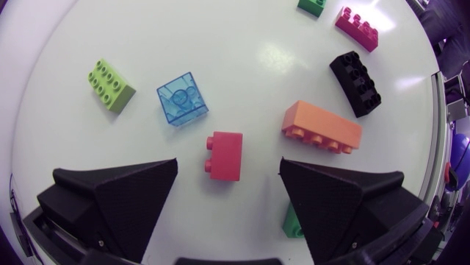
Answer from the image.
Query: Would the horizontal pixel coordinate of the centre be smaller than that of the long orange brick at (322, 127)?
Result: yes
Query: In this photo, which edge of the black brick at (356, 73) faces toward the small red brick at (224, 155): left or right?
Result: left
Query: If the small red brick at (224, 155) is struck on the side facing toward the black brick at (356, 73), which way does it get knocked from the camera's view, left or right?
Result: left
